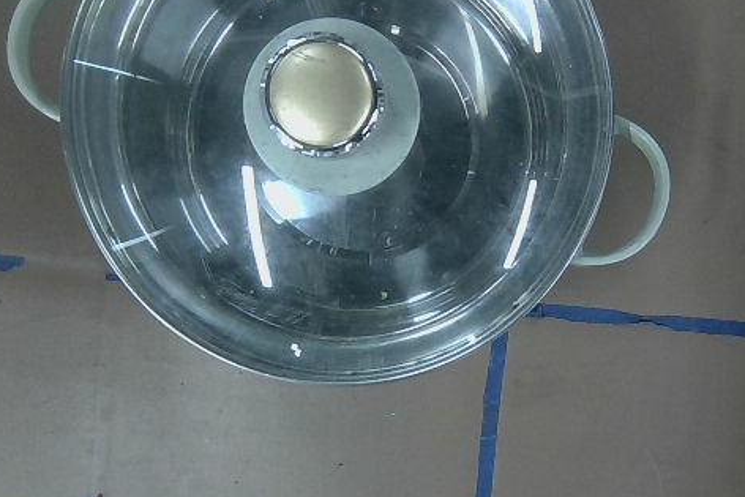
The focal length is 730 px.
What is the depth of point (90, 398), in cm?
46.3
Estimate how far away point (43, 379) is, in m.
0.462
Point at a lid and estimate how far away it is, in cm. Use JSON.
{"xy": [428, 221], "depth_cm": 41.1}
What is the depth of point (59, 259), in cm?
45.8
